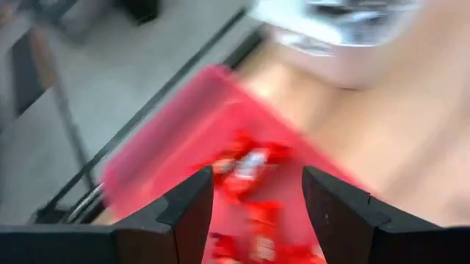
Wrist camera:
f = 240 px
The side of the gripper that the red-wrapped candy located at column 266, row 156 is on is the right.
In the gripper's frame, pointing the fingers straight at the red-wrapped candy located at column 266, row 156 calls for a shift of 20 millimetres to the right and 50 millimetres down.
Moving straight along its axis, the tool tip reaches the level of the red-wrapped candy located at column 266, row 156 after 127 millimetres.
